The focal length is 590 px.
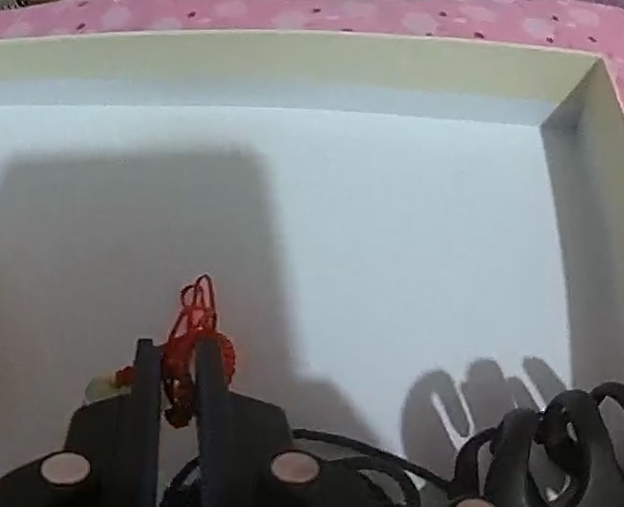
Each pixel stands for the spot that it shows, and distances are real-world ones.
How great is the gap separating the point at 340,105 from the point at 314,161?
2.5cm

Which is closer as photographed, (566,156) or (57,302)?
(57,302)

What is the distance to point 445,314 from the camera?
0.529 ft

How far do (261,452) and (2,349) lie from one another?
0.353 feet

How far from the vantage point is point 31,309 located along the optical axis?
6.46 inches

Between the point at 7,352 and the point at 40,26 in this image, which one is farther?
the point at 40,26

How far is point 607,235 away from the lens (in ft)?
0.518

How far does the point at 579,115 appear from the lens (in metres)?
0.181

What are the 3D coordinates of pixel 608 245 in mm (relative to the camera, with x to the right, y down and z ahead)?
(87, 0, 157)

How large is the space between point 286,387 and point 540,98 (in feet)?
0.414

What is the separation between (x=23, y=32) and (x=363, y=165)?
0.174 m

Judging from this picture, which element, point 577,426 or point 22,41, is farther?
point 22,41

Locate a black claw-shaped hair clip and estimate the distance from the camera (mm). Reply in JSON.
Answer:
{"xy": [570, 462], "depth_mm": 107}

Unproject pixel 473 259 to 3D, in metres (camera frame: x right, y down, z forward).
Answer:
(0.048, 0.002, 0.170)

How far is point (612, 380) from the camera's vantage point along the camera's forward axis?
14.1 cm

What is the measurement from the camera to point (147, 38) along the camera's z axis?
0.615ft

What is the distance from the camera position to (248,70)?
19.4 centimetres

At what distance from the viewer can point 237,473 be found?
3.30 inches

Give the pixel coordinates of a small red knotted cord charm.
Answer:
(196, 326)
